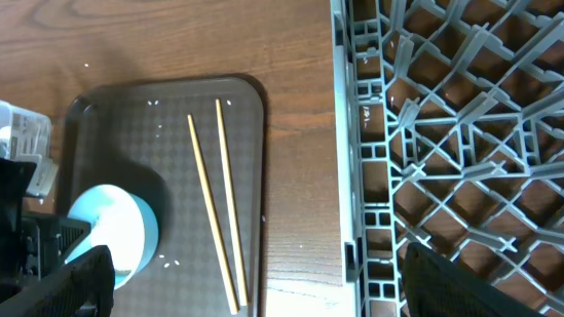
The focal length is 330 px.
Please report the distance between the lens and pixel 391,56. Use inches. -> The camera is 14 inches from pixel 391,56.
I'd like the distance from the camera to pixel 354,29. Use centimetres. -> It's roughly 36 centimetres from the lens.
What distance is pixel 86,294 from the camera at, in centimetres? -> 8 centimetres.
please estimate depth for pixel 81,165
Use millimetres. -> 451 millimetres, roughly.
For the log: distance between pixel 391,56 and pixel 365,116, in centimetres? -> roughly 7 centimetres
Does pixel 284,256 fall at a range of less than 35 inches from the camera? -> yep
